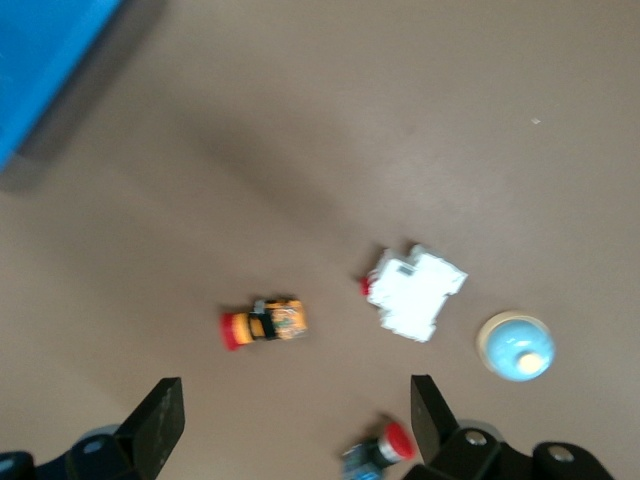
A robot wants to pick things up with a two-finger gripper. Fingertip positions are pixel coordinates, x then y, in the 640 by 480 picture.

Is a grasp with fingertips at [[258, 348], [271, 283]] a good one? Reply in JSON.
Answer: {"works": true}

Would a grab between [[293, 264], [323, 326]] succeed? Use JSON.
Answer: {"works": false, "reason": "slips"}

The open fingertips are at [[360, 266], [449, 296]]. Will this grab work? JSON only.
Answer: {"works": true}

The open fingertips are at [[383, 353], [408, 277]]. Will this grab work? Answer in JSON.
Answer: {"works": false, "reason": "finger_hits_object"}

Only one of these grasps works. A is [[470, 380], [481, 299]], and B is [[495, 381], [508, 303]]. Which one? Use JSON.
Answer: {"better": "B", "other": "slips"}

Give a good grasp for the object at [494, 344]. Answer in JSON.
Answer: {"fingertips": [[477, 368], [550, 318]]}

